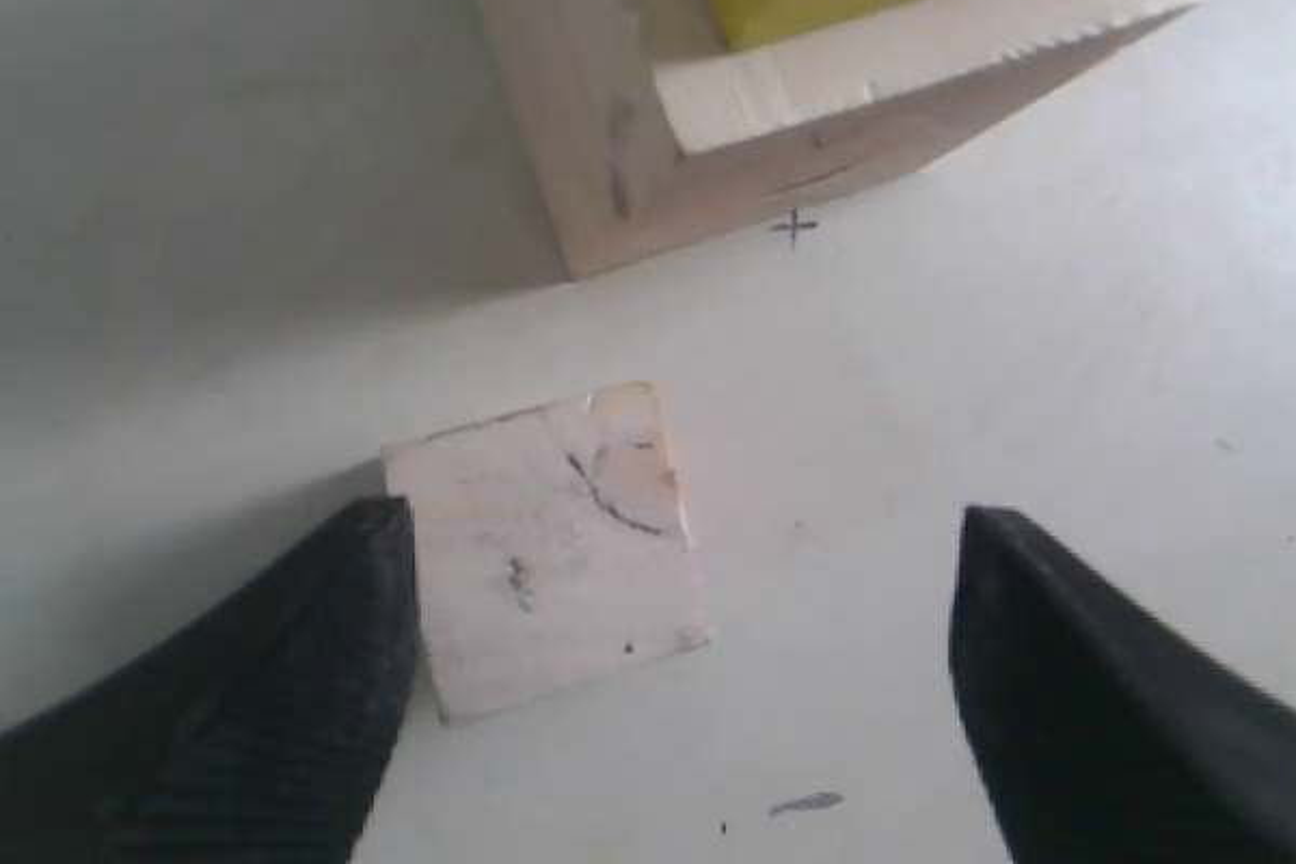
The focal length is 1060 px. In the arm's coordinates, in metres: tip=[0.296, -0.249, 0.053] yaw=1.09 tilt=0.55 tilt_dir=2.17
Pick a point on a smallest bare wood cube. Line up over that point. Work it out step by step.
Smallest bare wood cube: pixel (558, 582)
Spot straight below the gripper: (631, 547)
Error right in the image ≈ -0.011 m
Error up in the image ≈ -0.005 m
Image right, in the arm's axes = (cos(yaw), sin(yaw)) = (cos(1.09), sin(1.09)) = (0.462, 0.887)
Image up, in the arm's axes = (-sin(yaw), cos(yaw)) = (-0.887, 0.462)
Move = error right × image right + error up × image up = -0.011 × (0.462, 0.887) + (-0.005) × (-0.887, 0.462) = (-0.001, -0.012) m
New position = tip + move = (0.296, -0.249) + (-0.001, -0.012) = (0.295, -0.261) m
Length of the move = √((-0.001)² + (-0.012)²) = 0.012 m
Already lined up (within 0.02 m)? 0.012 < 0.02, so yes
